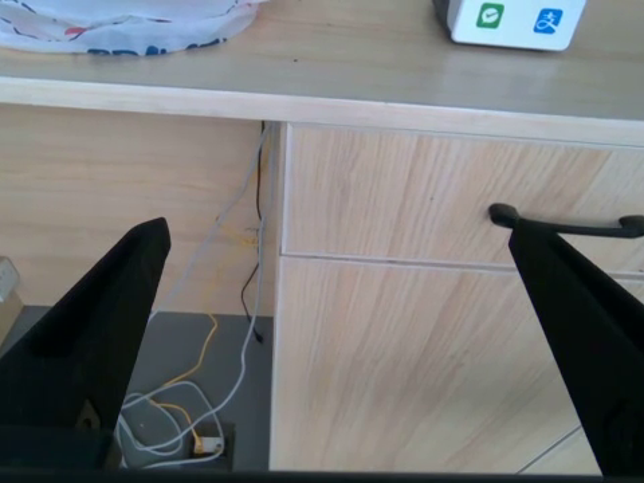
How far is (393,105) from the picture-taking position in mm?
286

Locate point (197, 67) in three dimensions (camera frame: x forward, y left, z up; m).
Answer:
(0.294, 0.083, 0.114)

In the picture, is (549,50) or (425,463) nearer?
(549,50)

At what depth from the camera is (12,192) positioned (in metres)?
0.94

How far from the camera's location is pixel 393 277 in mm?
426

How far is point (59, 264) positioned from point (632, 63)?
1.19m

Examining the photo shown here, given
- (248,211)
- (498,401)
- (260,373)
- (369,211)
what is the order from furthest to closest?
1. (260,373)
2. (248,211)
3. (498,401)
4. (369,211)

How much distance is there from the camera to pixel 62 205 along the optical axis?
3.142ft

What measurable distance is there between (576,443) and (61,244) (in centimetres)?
112.4

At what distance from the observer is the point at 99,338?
0.276ft

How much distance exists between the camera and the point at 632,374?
3.25 inches

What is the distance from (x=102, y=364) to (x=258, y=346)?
3.652 feet

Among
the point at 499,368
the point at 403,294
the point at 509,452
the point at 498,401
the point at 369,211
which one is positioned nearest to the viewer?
the point at 369,211

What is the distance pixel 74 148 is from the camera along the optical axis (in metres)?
0.85

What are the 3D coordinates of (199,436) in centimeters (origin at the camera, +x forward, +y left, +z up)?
(101.5, 28.8, -45.9)

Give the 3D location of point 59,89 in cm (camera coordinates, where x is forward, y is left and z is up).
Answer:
(26.7, 16.0, 9.3)

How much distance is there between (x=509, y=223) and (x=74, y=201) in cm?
91.4

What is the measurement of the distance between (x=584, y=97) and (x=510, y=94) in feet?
0.19

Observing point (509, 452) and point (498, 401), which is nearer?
point (498, 401)

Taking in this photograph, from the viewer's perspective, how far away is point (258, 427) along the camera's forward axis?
40.95 inches

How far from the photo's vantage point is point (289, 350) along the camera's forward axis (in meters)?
0.50

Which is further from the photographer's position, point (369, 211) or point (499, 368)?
point (499, 368)

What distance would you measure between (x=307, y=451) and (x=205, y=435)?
41.2 cm
